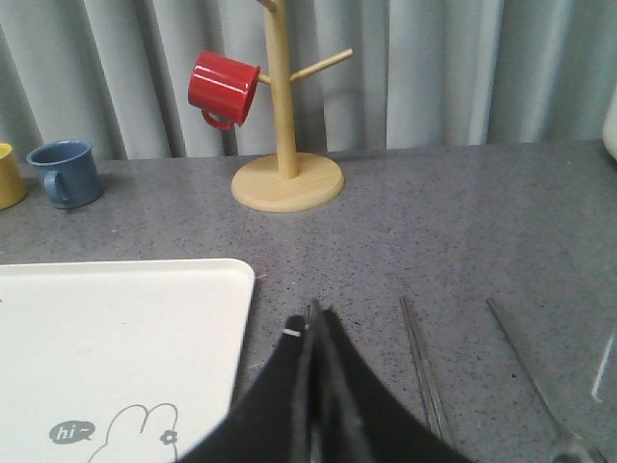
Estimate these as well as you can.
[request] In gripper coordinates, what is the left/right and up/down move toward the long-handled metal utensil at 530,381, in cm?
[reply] 16.1 cm right, 16.4 cm down
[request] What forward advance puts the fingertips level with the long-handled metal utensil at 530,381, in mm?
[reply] 192 mm
